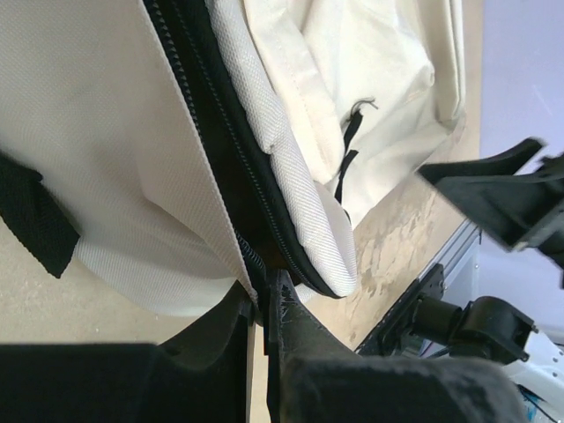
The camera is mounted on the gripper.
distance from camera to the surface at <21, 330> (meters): 0.205
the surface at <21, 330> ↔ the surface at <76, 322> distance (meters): 0.028
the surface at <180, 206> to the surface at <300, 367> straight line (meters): 0.093
